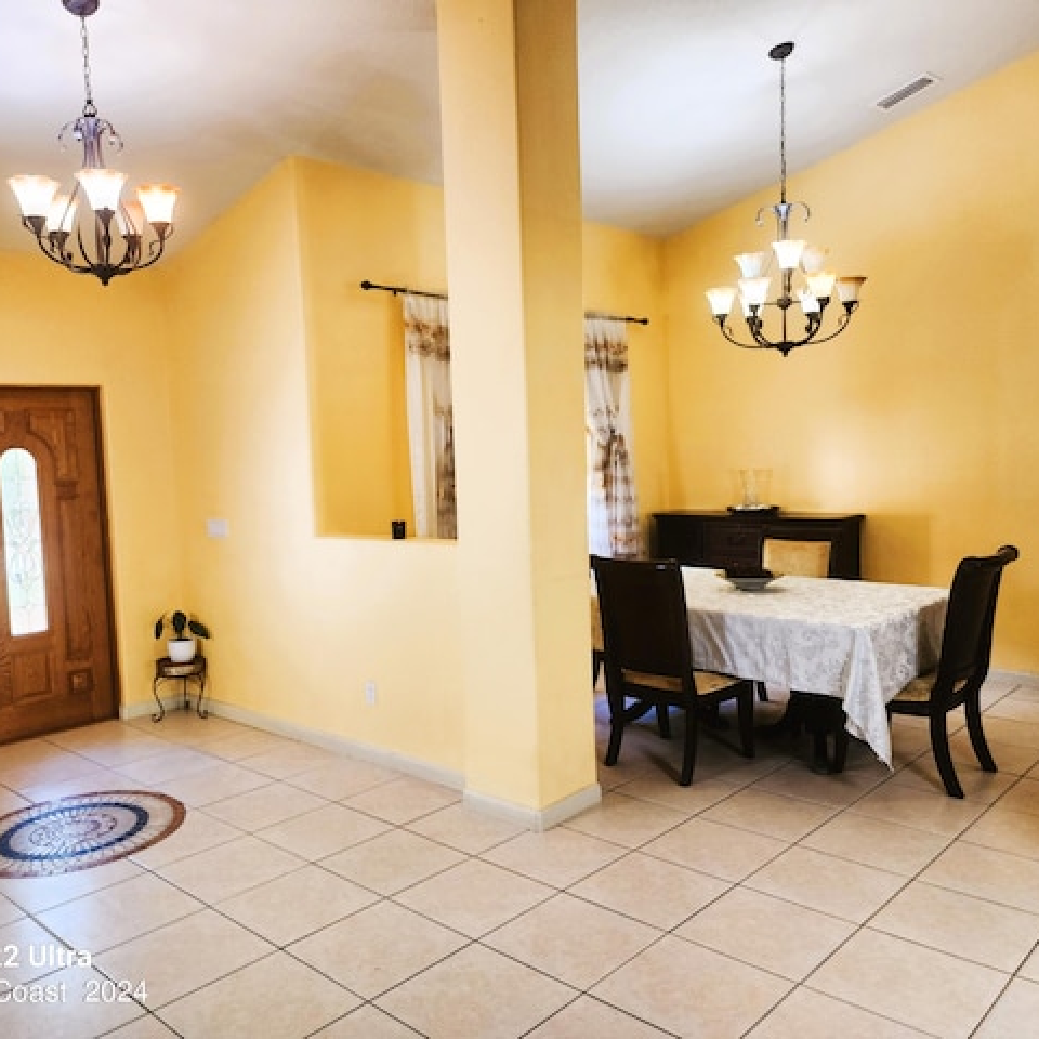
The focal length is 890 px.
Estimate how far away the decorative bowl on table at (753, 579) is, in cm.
422.1
